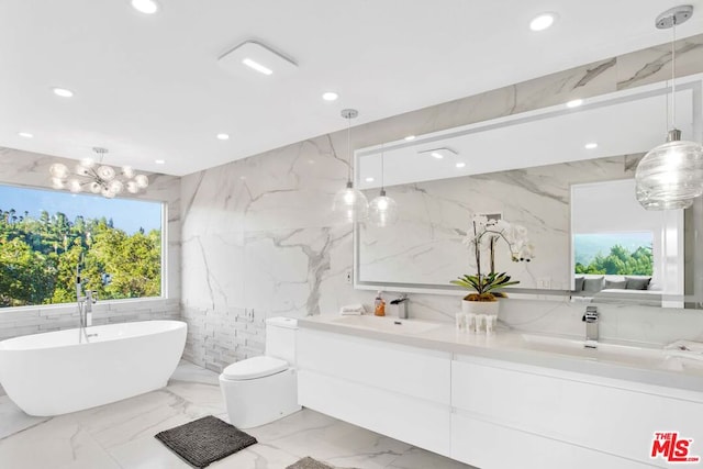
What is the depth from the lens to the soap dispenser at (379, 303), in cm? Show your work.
Opposite edges: (380, 290), (379, 316)
True size parallel to the image plane: about 21.2 cm
Size in the image = sqrt((380 - 379)^2 + (316 - 290)^2) = 26 px
Focal length: about 370 px
Depth = focal length * true size / size in the image = 370 * 21.2 / 26 = 301.7 cm
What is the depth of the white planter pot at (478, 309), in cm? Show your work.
Opposite edges: (461, 305), (499, 308)
True size parallel to the image plane: about 24.1 cm
Size in the image = sqrt((499 - 461)^2 + (308 - 305)^2) = 38 px
Depth = focal length * true size / size in the image = 370 * 24.1 / 38 = 234.7 cm
